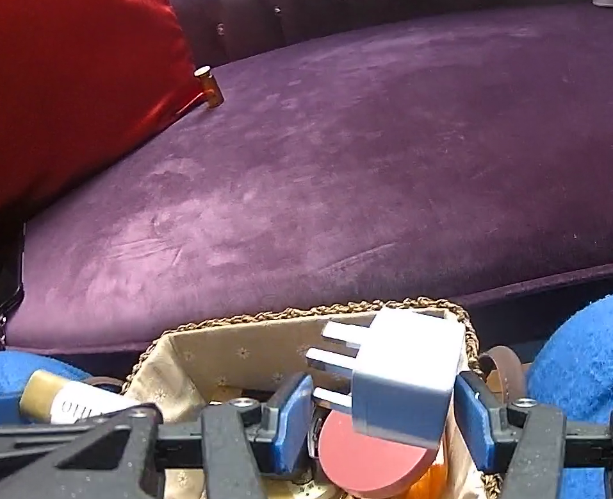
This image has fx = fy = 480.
What is the distance between the spot at pixel <245, 438> and the spot at pixel <604, 285>, measured point to point, in centimetres? Answer: Just about 27.9 cm.
What is the distance between the spot at pixel <340, 157> and the spot at pixel <154, 76>, measured point to point, in centimetres? Answer: Just about 31.0 cm.
What is the distance between the spot at pixel <389, 341> and the spot at pixel <544, 42>, measured point to point, in centimetres? Answer: Just about 48.9 cm.
From the camera's point of view, is the spot at pixel <351, 253> more than 60 cm away? Answer: No
So is the spot at pixel <245, 438> further from the camera than 20 cm, would you say? Answer: No
Guess how far the spot at pixel <604, 285> is from the lens. I need it in centimetres. Answer: The camera is 27.0 cm from the spot at pixel <604, 285>.
